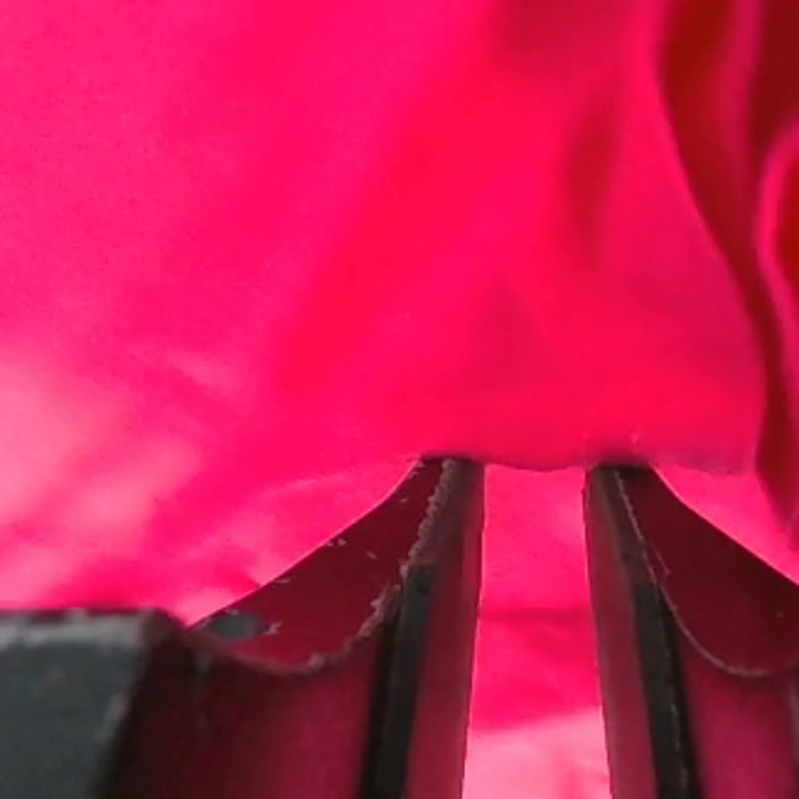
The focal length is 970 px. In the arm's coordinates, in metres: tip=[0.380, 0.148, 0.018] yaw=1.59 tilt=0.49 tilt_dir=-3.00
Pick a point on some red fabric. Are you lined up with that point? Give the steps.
Red fabric: at (261, 114)
Spot straight below the gripper: (530, 439)
Offset right in the image ≈ -0.038 m
Offset up in the image ≈ 0.050 m
Image right, in the arm's axes = (cos(yaw), sin(yaw)) = (cos(1.59), sin(1.59)) = (-0.019, 1.000)
Image up, in the arm's axes = (-sin(yaw), cos(yaw)) = (-1.000, -0.019)
Move = offset right * image right + offset up * image up = -0.038 * (-0.019, 1.000) + 0.050 * (-1.000, -0.019) = (-0.049, -0.039) m
Goal = tip + move = (0.380, 0.148) + (-0.049, -0.039) = (0.331, 0.109) m
Distance to move = sqrt((-0.049)^2 + (-0.039)^2) = 0.063 m
Lined up (within 0.02 m)? 0.063 >= 0.02, so no
